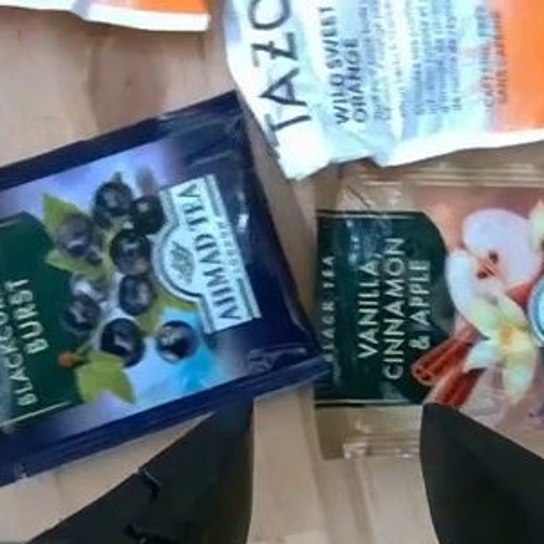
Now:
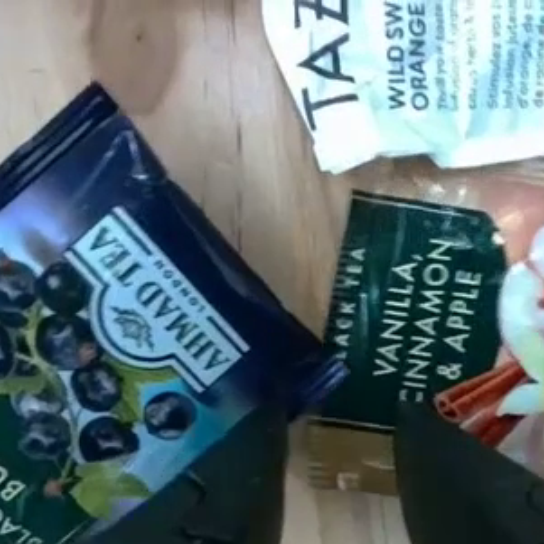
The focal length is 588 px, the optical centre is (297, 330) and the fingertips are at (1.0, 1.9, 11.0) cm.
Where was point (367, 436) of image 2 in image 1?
[362, 411]
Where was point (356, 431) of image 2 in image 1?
[352, 408]
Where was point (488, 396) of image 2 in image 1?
[454, 358]
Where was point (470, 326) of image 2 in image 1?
[429, 303]
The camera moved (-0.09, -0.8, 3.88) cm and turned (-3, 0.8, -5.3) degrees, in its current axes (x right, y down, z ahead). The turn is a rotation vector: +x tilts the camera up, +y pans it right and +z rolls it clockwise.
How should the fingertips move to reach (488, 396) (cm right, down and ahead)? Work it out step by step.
In image 1: (454, 358)
Lens distortion: small
Corrected for the turn = (454, 358) rotated by (3, -0.8, 5.3) degrees = (443, 341)
Disparity in y = 341 - 396 = -55 px
Pixels from centre = 341 - 330 = 11 px
Depth = (focal length · move down - pixels from centre · move ahead) / disparity = (588 · (-0.8) - 11 · 3.88) / (-55) = (-470.4 - 42.68) / (-55) = -513.08 / (-55) = 9.3 cm
Right of the camera = (x - centre x) · depth / focal length = (488 - 297) · 9.3 / 588 = 3.0 cm
Down from the camera = (y - centre y) · depth / focal length = (396 - 330) · 9.3 / 588 = 1.0 cm
From the fingertips = (right, down, depth) - fingertips = (3.0, 1.0, 9.3) - (1.0, 1.9, 11.0) = (2.0, -0.9, -1.7) cm
Between the fingers? maybe
